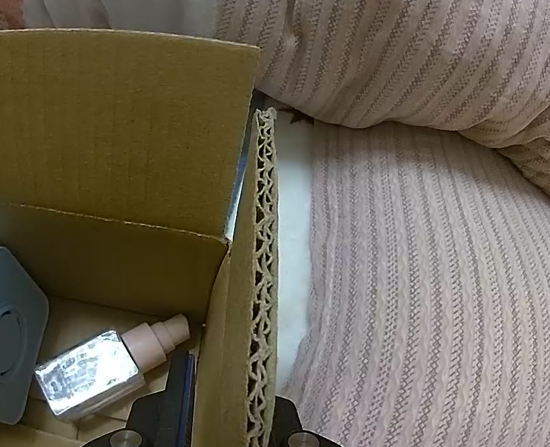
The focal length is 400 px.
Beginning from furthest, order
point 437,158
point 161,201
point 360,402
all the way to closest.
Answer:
point 437,158 → point 360,402 → point 161,201

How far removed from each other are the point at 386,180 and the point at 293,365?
0.431 ft

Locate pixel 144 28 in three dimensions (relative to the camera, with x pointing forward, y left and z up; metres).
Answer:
(0.232, 0.080, 0.130)

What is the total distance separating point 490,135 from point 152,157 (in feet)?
0.769

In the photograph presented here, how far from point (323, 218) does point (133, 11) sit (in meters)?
0.184

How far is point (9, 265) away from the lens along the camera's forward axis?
0.525 ft

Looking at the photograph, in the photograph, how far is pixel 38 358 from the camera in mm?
188

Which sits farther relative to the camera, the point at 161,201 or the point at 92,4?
the point at 92,4

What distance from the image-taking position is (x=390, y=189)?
0.254m

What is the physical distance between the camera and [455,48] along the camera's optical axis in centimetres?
19.5

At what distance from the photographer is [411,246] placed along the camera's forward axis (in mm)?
221

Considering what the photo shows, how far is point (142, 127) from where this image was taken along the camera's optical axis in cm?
11.9

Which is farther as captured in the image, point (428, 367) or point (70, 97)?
point (428, 367)

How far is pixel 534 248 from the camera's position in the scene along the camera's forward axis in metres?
0.226

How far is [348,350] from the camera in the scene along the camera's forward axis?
198 millimetres

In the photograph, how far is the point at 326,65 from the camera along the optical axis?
0.236 metres

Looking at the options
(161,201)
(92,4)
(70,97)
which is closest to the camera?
(70,97)

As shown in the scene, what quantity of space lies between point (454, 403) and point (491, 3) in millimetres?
207

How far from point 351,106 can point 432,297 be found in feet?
0.453

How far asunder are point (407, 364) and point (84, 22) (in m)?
0.291

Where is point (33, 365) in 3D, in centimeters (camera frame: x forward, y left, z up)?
(18.1, 13.0, -7.7)

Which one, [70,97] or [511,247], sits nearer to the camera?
[70,97]

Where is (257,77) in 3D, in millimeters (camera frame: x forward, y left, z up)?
(253, 9, 96)
